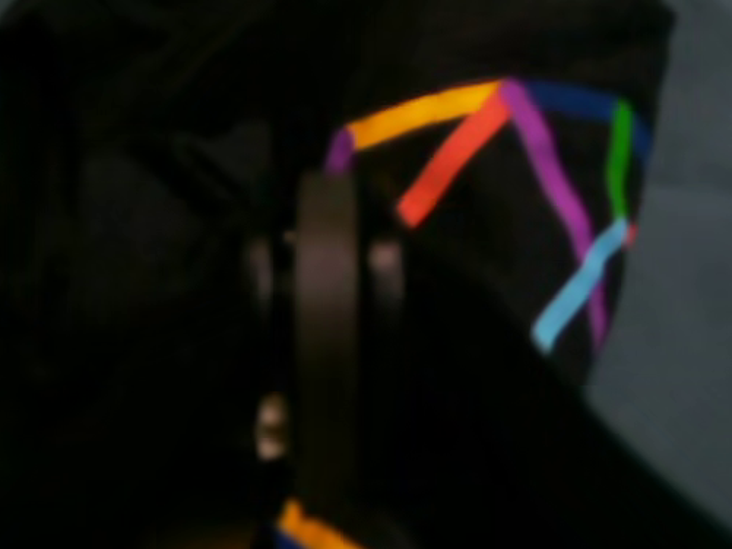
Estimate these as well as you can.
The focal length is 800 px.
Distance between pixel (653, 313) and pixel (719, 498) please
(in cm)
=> approximately 4.2 centimeters
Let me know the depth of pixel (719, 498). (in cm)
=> approximately 17.3 centimeters
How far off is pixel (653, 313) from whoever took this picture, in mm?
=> approximately 188 millimeters
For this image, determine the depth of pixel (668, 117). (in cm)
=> approximately 19.7 centimeters
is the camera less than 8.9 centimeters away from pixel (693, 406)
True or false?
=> false
